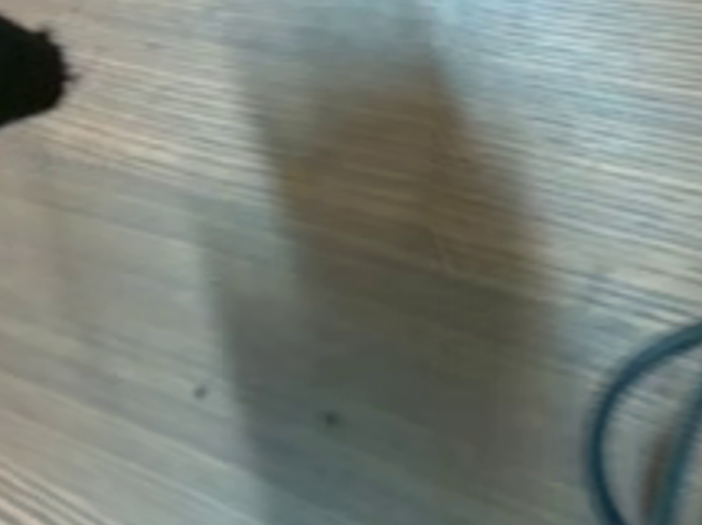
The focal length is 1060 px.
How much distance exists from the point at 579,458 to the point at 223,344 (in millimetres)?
130

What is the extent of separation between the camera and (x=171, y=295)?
368 mm

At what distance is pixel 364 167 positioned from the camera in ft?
1.077

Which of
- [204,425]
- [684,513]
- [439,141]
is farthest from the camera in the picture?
[204,425]

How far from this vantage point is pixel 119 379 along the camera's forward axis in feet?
1.239

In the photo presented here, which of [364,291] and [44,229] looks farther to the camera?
[44,229]

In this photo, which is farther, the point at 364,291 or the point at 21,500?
the point at 21,500

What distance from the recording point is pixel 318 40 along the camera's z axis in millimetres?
345

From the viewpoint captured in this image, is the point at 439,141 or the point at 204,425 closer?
the point at 439,141

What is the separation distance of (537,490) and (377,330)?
0.228ft

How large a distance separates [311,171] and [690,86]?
0.122 metres

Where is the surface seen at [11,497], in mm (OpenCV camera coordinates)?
(-128, 89, 403)

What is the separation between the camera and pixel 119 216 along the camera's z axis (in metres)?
0.387

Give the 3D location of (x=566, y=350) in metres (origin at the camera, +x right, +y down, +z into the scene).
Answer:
(0.058, 0.024, 0.282)

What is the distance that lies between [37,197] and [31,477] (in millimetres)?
106

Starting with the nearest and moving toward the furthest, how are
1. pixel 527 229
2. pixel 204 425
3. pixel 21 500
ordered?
pixel 527 229 → pixel 204 425 → pixel 21 500

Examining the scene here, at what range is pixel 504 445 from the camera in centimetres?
28.9

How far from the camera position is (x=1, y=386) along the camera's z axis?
413 mm

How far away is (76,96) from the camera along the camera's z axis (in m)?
0.408

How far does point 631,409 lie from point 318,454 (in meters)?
0.101

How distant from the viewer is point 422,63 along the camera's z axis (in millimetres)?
321

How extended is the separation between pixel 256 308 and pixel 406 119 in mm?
79

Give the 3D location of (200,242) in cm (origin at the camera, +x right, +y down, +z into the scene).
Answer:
(-5.0, -0.6, 36.3)
